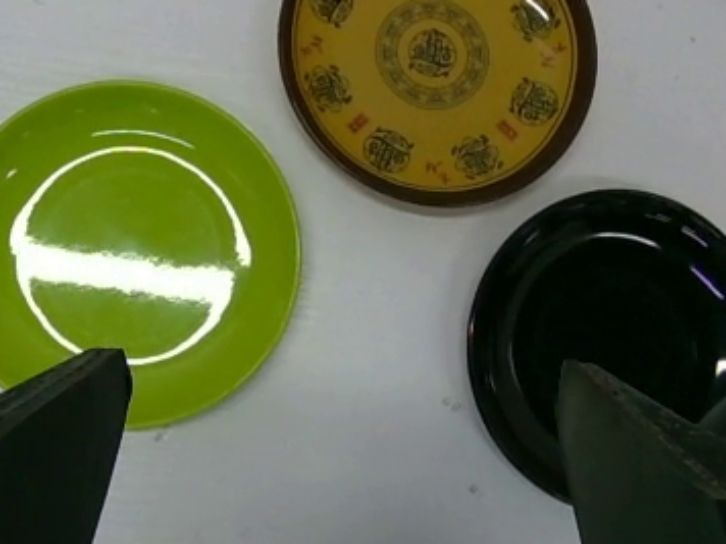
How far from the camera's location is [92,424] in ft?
0.438

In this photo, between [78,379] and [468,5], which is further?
[468,5]

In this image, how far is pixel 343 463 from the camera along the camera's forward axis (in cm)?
36.1

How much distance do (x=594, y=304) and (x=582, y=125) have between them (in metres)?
0.088

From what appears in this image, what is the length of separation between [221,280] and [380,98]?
0.368ft

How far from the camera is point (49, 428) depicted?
11.6 centimetres

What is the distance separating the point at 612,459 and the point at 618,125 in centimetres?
31.1

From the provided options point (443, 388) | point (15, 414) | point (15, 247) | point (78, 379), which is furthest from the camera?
point (443, 388)

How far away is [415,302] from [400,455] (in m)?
0.070

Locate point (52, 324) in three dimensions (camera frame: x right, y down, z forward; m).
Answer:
(-0.134, 0.023, 0.345)

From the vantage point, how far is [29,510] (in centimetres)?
10.9

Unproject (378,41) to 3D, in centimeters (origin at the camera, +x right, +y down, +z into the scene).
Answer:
(0.7, -10.9, 37.9)

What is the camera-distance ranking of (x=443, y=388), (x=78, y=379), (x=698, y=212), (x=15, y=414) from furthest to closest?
(x=698, y=212) → (x=443, y=388) → (x=78, y=379) → (x=15, y=414)

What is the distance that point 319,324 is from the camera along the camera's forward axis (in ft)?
1.199

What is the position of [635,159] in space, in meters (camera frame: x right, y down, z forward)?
(0.134, -0.055, 0.394)

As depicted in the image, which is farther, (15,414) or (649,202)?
(649,202)

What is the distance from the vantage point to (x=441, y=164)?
37.7 centimetres

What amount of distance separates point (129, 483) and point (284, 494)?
6.8 cm

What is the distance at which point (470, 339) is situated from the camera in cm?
36.0

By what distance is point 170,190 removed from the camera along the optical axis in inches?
14.08

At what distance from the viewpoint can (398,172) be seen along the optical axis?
0.373m

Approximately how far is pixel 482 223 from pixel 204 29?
157 millimetres
